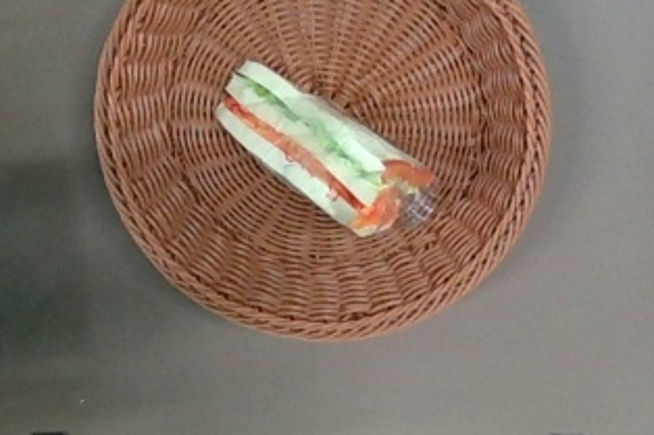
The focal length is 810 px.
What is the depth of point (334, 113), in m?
0.49
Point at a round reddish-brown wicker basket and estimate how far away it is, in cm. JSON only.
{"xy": [163, 53], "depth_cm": 53.7}
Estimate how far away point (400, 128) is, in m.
0.56
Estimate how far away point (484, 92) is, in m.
0.55
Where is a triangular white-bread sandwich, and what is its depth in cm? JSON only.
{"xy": [325, 144], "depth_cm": 47.7}
